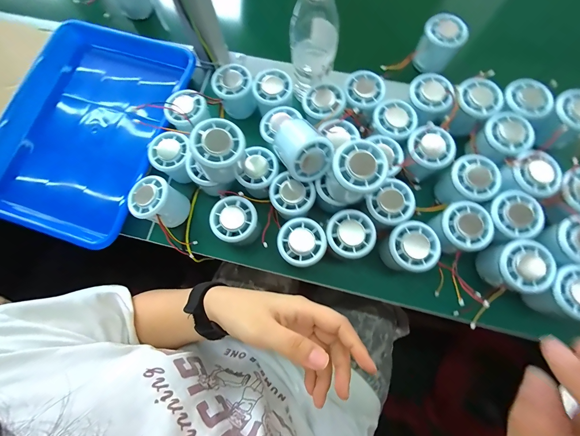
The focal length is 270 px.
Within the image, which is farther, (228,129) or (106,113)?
(106,113)

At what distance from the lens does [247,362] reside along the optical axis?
1.211 ft

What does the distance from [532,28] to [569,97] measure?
1.796m

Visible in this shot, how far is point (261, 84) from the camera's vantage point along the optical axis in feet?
1.222

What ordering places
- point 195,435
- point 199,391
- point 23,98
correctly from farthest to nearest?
point 23,98, point 199,391, point 195,435

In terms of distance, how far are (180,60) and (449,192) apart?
0.467 meters

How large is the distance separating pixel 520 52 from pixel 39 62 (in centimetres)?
225.3

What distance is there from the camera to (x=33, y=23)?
1.701ft

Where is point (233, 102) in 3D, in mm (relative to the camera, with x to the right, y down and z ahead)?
(-84, -169, 394)

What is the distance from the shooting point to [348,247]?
0.317m

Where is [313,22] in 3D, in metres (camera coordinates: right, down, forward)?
(0.030, -0.255, 0.350)

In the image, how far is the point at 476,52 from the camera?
1.692 m

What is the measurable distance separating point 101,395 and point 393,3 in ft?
3.512

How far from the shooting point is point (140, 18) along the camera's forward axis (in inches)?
19.42

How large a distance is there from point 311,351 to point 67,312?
246mm

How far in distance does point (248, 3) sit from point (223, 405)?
1.422m

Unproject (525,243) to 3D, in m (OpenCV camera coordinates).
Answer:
(0.269, 0.029, 0.306)

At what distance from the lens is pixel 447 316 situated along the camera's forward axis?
0.349m

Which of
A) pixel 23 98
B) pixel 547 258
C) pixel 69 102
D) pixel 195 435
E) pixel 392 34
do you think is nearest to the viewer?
pixel 195 435

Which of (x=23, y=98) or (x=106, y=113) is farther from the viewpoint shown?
(x=106, y=113)

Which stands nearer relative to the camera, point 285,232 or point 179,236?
point 285,232

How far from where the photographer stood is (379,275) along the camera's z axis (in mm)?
370

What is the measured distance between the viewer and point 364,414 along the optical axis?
39.4 centimetres
